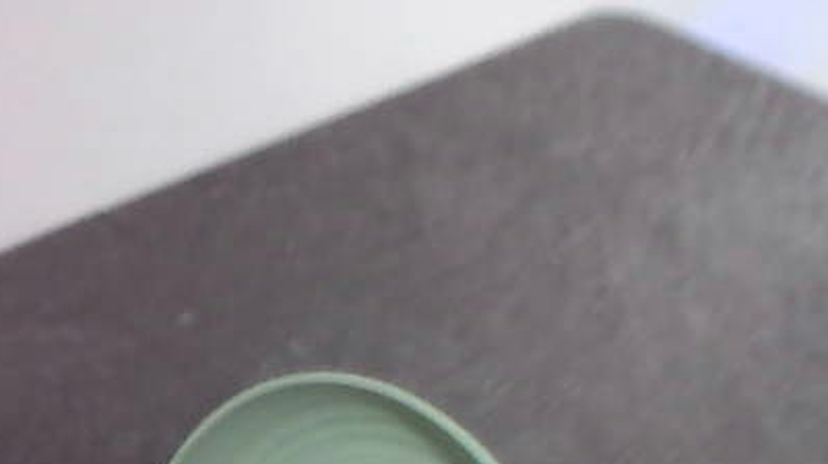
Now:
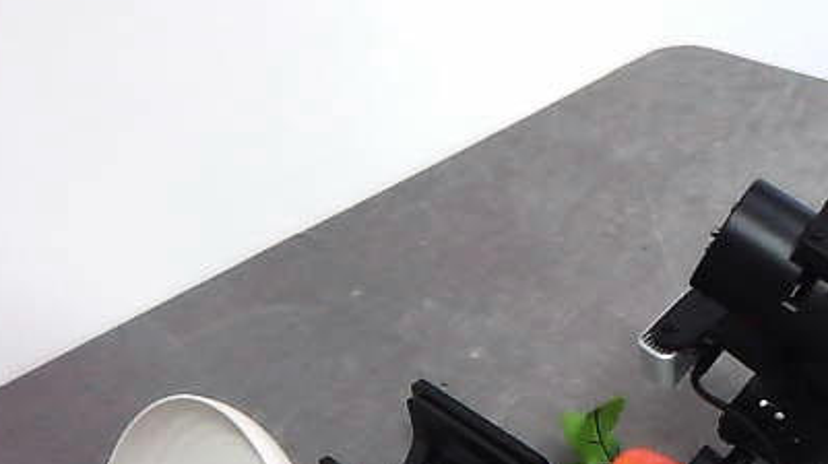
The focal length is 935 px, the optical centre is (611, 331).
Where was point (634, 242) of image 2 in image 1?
[586, 283]
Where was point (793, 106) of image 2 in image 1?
[769, 115]
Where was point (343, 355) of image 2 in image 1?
[164, 426]
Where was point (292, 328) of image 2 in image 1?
[83, 370]
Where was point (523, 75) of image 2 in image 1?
[434, 23]
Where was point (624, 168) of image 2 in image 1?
[565, 171]
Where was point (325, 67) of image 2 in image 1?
out of view
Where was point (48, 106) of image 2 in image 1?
out of view
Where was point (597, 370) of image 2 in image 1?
out of view
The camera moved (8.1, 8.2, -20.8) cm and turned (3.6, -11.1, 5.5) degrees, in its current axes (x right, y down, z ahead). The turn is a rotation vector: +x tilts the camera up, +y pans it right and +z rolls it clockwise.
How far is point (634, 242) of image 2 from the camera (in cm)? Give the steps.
In image 1: (586, 283)
Lens distortion: small
With the camera's turn undone = (586, 283) rotated by (-3.6, 11.1, -5.5) degrees = (767, 335)
Disparity in x = 767 − 634 = 133 px
Pixels from centre = 767 − 611 = 156 px
Depth = (focal length × move right − pixels from centre × move ahead) ÷ disparity = (935 × 8.1 − 156 × (-20.8)) ÷ 133 = (7573.5 − (-3244.8)) ÷ 133 = 10818.3 ÷ 133 = 81.3 cm
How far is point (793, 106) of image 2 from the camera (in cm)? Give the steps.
In image 1: (769, 115)
Lens distortion: small
With the camera's turn undone = (769, 115) rotated by (-3.6, 11.1, -5.5) degrees = (940, 143)
Disparity in x = 940 − 793 = 147 px
Pixels from centre = 940 − 611 = 329 px
Depth = (focal length × move right − pixels from centre × move ahead) ÷ disparity = (935 × 8.1 − 329 × (-20.8)) ÷ 147 = (7573.5 − (-6843.2)) ÷ 147 = 14416.7 ÷ 147 = 98.1 cm
